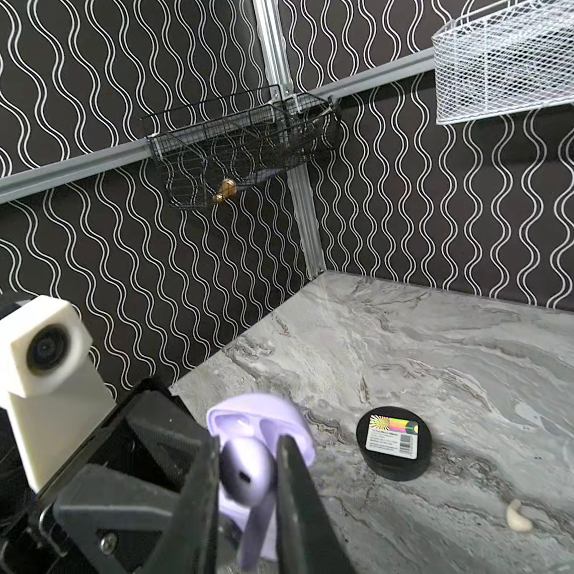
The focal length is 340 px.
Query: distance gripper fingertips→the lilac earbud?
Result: Around 1.0 cm
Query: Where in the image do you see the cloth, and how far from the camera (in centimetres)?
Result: The camera can't see the cloth from here.
